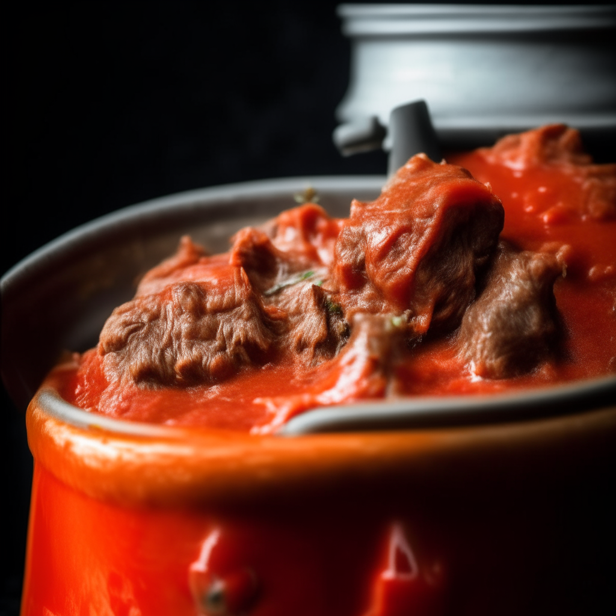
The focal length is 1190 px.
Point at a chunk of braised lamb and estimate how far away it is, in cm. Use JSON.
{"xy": [188, 332], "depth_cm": 30.4}
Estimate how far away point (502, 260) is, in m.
0.298
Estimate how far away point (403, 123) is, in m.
0.360
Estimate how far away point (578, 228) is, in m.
0.331
